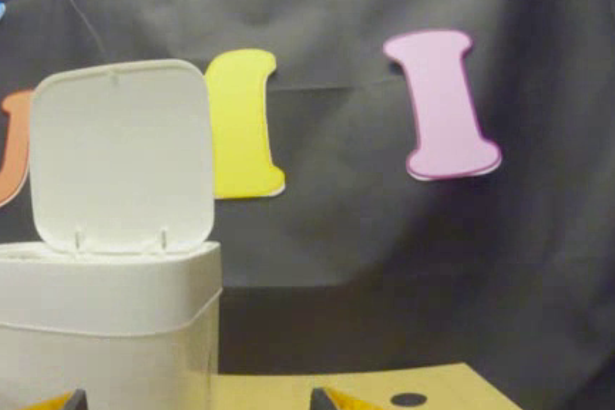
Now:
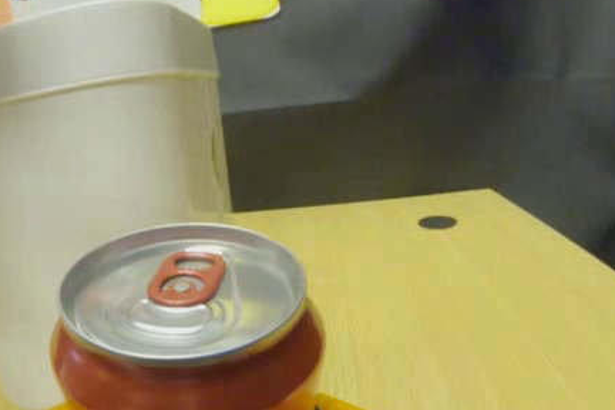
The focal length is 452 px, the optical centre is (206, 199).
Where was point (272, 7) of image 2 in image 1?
[277, 186]
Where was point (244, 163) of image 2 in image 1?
[233, 335]
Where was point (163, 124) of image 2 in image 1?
[167, 371]
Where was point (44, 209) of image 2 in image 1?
out of view
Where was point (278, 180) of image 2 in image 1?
[263, 349]
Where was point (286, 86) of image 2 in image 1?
[280, 262]
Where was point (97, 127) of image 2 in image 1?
[108, 371]
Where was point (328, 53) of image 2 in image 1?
[324, 233]
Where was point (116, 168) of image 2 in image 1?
[120, 405]
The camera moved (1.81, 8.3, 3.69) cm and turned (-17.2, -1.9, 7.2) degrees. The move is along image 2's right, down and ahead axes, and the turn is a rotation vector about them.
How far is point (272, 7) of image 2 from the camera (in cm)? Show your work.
Match in image 1: (277, 186)
Lens distortion: too large to triangulate
Depth: about 66.2 cm
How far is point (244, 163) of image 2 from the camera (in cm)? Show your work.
Match in image 1: (233, 335)
Lens distortion: too large to triangulate
Depth: about 74.5 cm
